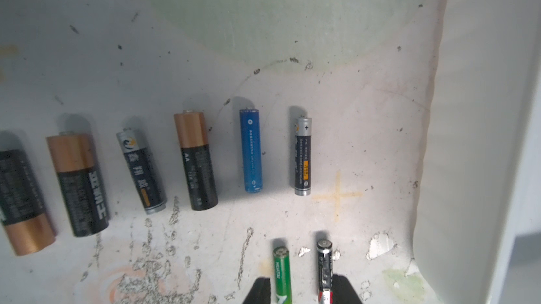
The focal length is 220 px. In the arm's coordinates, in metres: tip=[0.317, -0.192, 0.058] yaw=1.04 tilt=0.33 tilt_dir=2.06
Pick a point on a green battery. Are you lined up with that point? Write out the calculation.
Green battery: at (280, 253)
Spot straight below the gripper: (290, 220)
Error right in the image ≈ -0.007 m
Error up in the image ≈ -0.018 m
Image right, in the arm's axes = (cos(yaw), sin(yaw)) = (cos(1.04), sin(1.04)) = (0.506, 0.862)
Image up, in the arm's axes = (-sin(yaw), cos(yaw)) = (-0.862, 0.506)
Move = error right × image right + error up × image up = -0.007 × (0.506, 0.862) + (-0.018) × (-0.862, 0.506) = (0.012, -0.015) m
Goal = tip + move = (0.317, -0.192) + (0.012, -0.015) = (0.329, -0.207) m
Distance to move = √(0.012² + (-0.015)²) = 0.019 m
Lined up (within 0.02 m)? 0.019 < 0.02, so yes
